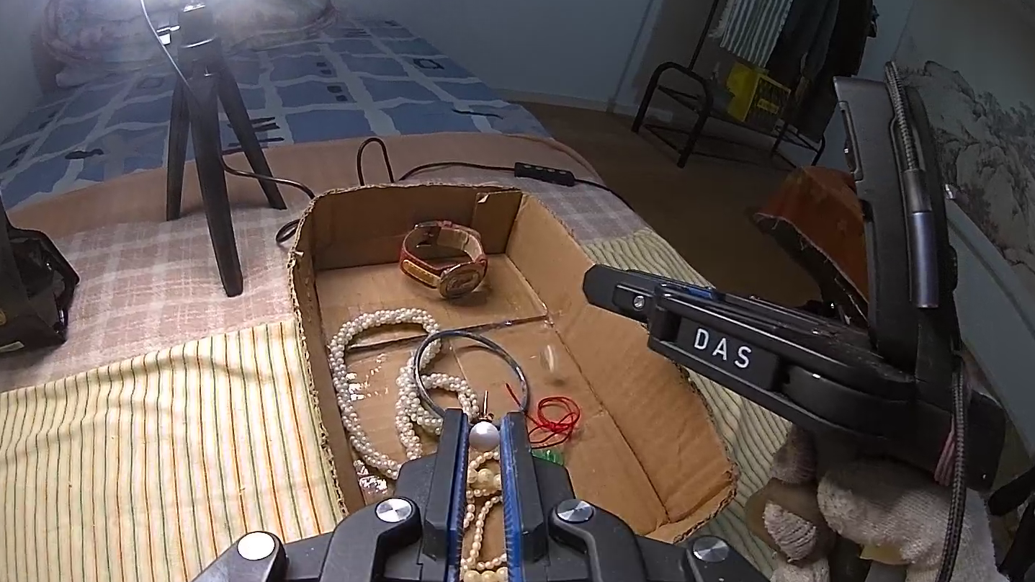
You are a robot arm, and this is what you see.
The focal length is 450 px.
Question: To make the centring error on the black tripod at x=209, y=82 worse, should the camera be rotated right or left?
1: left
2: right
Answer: 2

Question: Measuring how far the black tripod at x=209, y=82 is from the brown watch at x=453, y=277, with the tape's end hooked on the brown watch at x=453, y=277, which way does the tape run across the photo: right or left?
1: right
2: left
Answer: 2

